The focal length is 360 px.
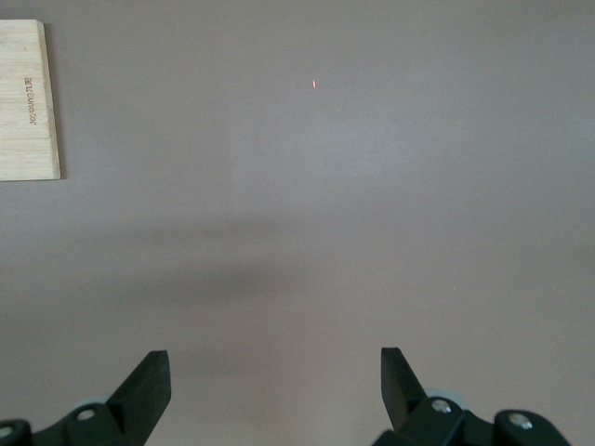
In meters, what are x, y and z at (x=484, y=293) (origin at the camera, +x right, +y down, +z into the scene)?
(0.316, 0.117, 0.611)

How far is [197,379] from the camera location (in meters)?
0.623

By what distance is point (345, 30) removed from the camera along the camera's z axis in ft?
1.819

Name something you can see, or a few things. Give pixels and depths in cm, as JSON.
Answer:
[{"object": "rectangular bamboo cutting board", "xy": [28, 100], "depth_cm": 54.1}]

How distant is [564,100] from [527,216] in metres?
0.193

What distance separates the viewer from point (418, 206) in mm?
591

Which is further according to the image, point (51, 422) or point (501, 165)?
point (51, 422)

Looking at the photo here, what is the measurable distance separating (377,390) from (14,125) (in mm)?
731

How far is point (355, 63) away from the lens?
1.841ft

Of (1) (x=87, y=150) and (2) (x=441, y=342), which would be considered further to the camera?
(2) (x=441, y=342)

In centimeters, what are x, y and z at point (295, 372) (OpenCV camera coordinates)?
(-0.8, 25.7, 62.4)

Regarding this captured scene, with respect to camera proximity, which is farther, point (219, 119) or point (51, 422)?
point (51, 422)

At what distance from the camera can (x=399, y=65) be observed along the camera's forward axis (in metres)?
0.562

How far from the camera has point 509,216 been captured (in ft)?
1.951

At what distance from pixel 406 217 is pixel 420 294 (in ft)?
0.438

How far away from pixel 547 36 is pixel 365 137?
323 mm

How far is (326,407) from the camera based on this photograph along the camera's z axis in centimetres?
63.3

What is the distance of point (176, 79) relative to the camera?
56.0 centimetres
